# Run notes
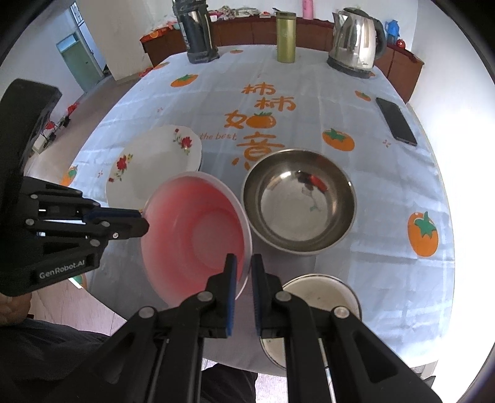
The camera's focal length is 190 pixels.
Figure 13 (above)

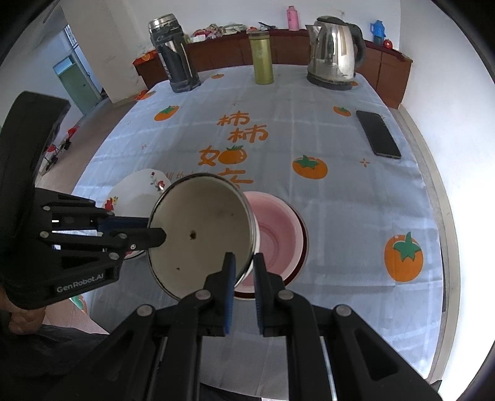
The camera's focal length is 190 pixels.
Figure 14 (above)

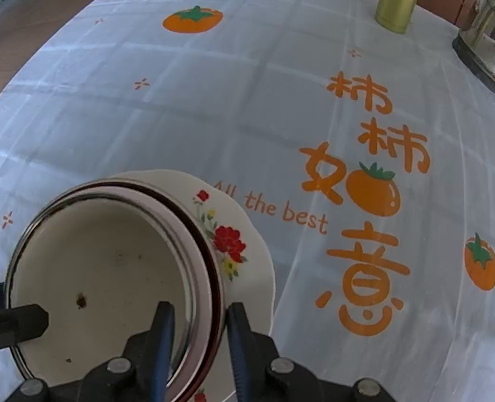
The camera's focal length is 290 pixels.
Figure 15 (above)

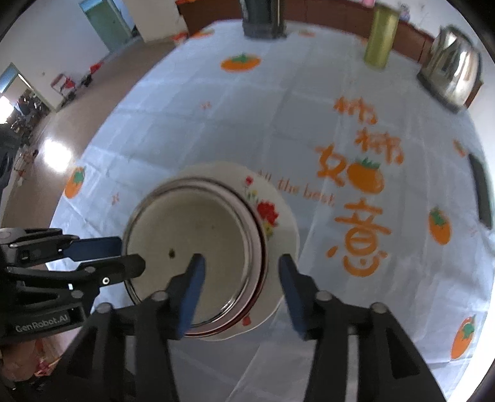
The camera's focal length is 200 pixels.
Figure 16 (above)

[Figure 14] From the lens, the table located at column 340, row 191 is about 0.280 m away.
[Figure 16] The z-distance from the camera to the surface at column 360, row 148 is 0.237 m.
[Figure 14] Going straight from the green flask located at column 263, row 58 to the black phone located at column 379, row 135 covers 0.388 m.
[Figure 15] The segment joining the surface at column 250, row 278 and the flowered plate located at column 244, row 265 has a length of 0.010 m.
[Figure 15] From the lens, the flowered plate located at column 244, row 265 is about 0.181 m away.
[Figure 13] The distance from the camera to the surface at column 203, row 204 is 0.173 m.
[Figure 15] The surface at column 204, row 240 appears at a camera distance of 0.120 m.
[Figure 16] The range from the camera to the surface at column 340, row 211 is 0.211 m.
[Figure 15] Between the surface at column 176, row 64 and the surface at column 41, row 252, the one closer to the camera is the surface at column 41, row 252.
